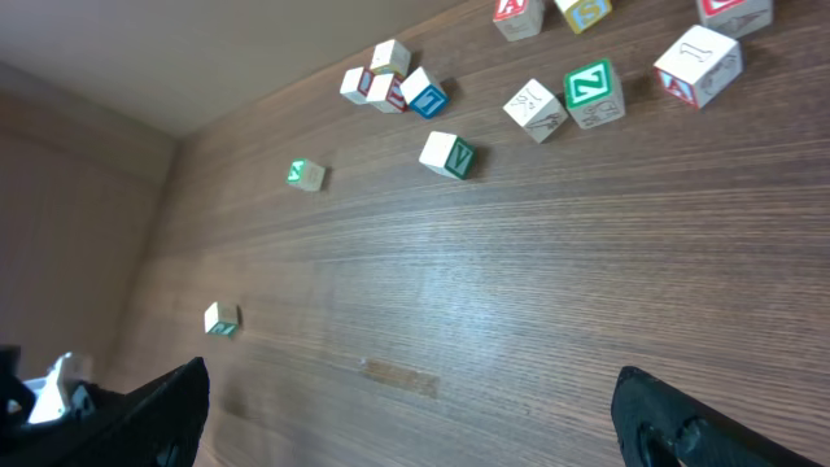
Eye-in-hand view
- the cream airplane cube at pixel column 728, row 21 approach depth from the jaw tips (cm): 20.2
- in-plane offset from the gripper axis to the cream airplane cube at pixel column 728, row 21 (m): 0.184 right and 0.082 up
